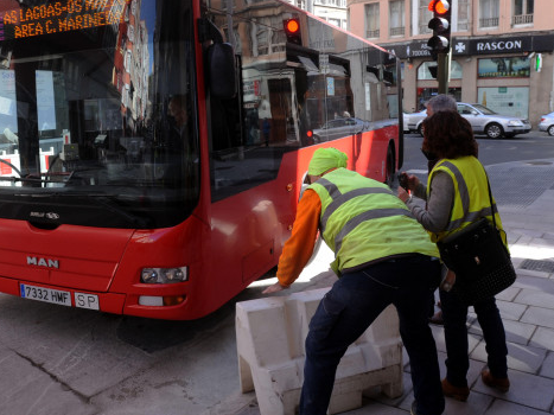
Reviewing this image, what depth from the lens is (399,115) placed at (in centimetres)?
1256

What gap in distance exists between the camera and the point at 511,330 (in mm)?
4464

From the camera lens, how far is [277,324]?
330cm

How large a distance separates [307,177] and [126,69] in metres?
1.67

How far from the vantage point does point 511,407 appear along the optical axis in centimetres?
338

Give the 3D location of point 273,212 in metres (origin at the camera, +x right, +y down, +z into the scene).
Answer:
(-0.03, 0.05, 5.48)

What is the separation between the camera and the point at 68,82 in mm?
4411

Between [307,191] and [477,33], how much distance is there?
3327 centimetres

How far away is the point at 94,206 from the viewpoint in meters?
4.21

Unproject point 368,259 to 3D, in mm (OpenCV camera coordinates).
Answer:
(436, 245, 2764)

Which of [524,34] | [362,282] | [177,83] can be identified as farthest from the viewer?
[524,34]

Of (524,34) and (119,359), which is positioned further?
(524,34)

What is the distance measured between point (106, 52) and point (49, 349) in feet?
7.70

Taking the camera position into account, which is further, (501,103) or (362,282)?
(501,103)

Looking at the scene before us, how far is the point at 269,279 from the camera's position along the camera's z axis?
257 inches

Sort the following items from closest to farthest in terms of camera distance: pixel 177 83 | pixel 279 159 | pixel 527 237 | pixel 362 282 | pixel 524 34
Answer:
1. pixel 362 282
2. pixel 177 83
3. pixel 279 159
4. pixel 527 237
5. pixel 524 34

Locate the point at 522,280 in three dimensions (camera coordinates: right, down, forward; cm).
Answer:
(243, 72, 569)

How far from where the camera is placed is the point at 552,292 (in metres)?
5.32

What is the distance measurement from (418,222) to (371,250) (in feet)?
1.59

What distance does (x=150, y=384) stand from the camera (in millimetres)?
4103

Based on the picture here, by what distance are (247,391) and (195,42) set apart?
7.83 feet

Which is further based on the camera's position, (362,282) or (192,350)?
(192,350)

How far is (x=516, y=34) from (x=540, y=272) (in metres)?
29.0
